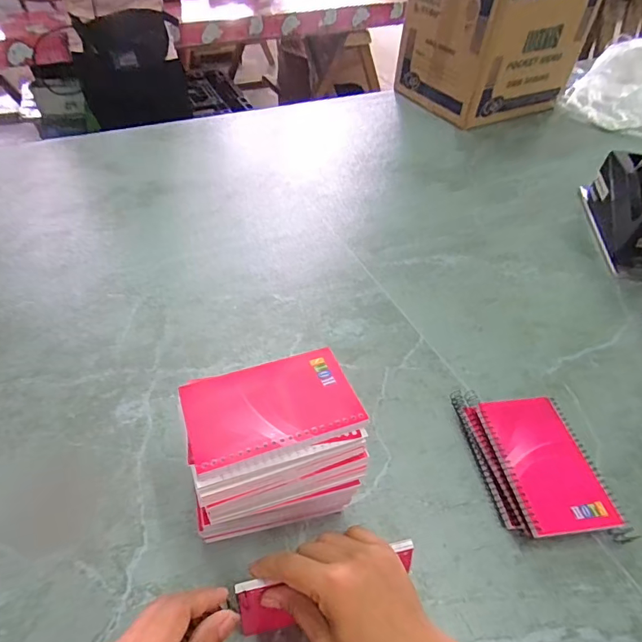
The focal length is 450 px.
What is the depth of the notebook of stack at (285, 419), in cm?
35.2
